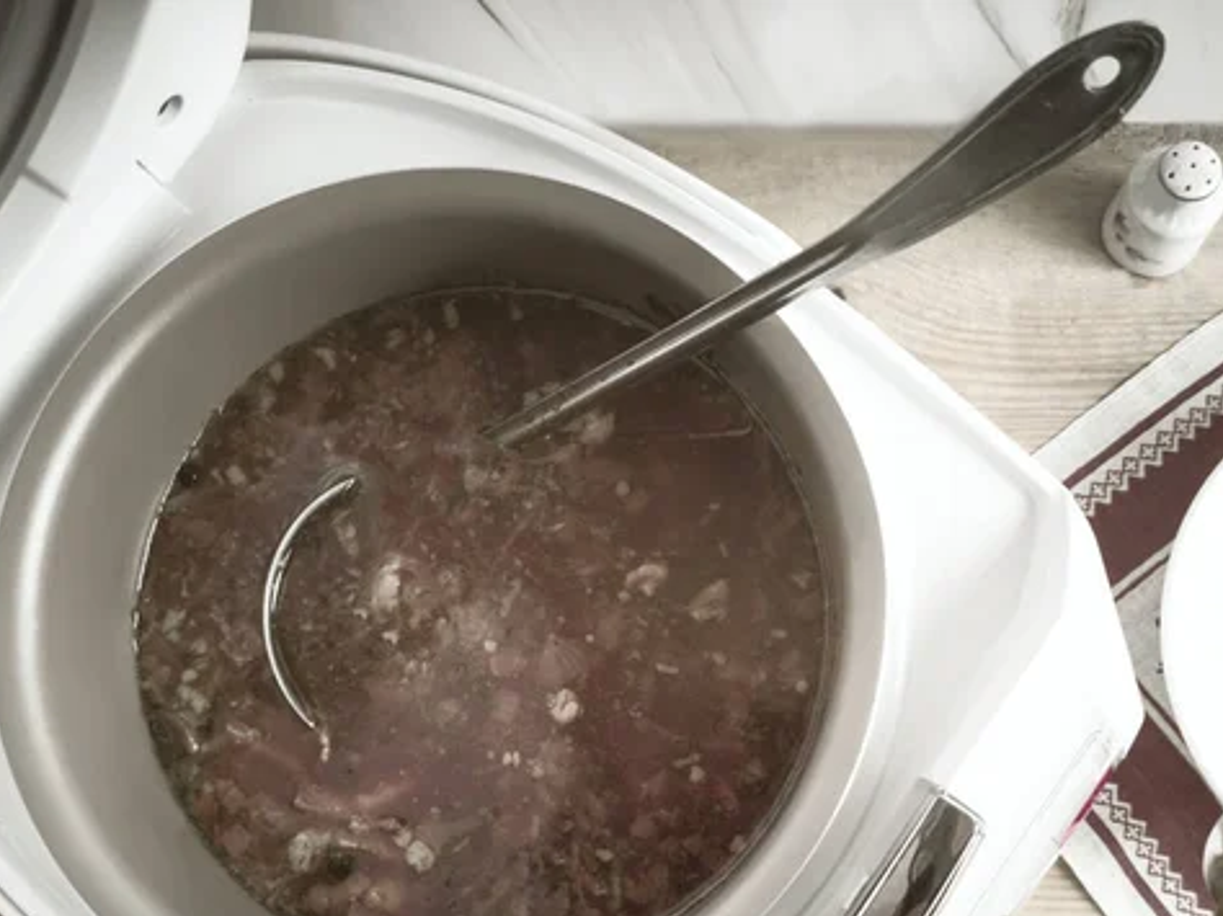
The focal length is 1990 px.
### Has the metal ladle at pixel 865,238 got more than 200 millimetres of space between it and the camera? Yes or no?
yes

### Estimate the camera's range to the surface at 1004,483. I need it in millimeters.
approx. 530 millimetres

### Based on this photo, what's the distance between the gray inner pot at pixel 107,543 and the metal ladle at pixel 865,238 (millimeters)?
approx. 221 millimetres

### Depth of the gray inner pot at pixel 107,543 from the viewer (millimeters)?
approx. 541 millimetres

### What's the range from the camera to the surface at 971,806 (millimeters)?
approx. 506 millimetres

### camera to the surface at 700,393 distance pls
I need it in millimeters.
approx. 550 millimetres

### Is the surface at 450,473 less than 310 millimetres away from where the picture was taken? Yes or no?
no

